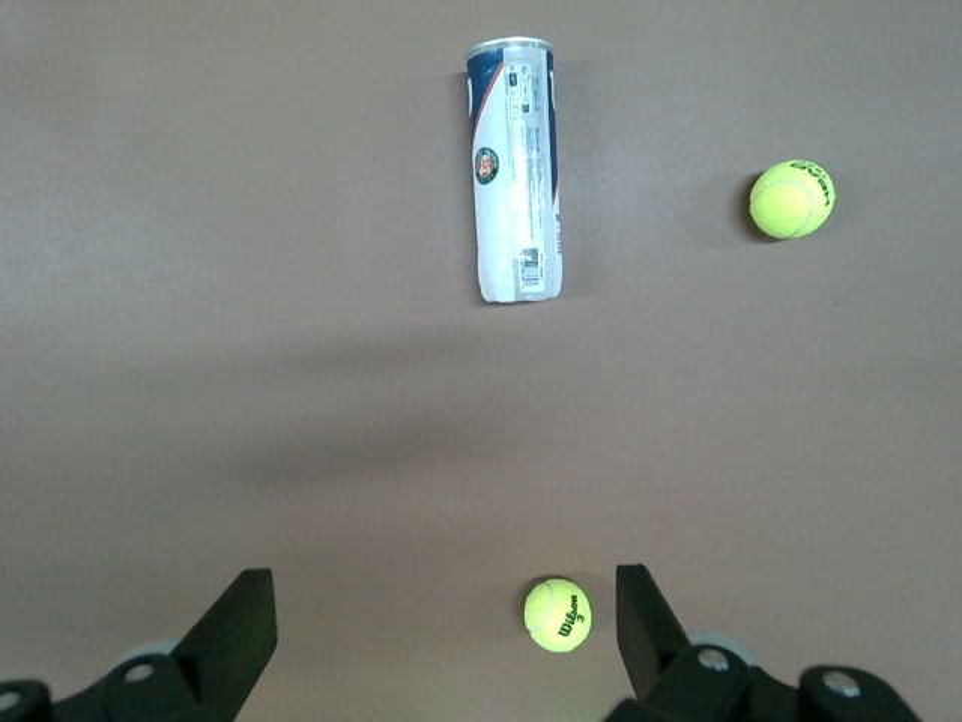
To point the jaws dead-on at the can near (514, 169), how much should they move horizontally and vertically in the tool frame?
3.8cm right and 18.0cm up

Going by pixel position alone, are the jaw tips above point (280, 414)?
no

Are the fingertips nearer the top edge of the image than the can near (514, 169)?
no

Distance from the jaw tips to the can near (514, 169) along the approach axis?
roughly 32.9cm

